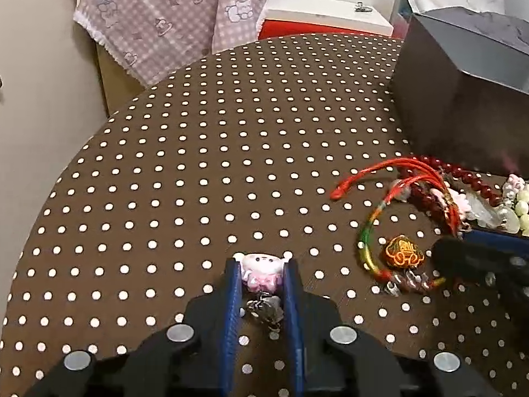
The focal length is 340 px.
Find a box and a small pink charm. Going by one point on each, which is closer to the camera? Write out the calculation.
Box: pixel (480, 106), depth ≈ 16.0 cm
Small pink charm: pixel (261, 272), depth ≈ 11.9 cm
Compare the depths: 11.9 < 16.0
Closer to the camera: small pink charm
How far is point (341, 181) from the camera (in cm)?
17.8
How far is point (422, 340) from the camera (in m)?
0.121
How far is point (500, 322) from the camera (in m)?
0.125
